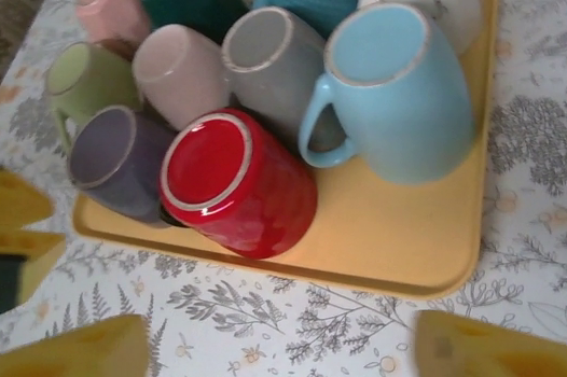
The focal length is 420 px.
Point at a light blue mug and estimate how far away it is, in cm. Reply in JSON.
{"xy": [393, 83], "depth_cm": 22.2}
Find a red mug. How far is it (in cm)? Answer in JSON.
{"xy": [233, 183], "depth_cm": 25.4}
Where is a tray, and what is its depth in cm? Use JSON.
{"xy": [384, 237], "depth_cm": 28.6}
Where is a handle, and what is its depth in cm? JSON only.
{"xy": [321, 97], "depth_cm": 26.0}
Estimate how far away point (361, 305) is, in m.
0.278
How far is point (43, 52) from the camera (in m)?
0.640
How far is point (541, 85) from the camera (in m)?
0.281
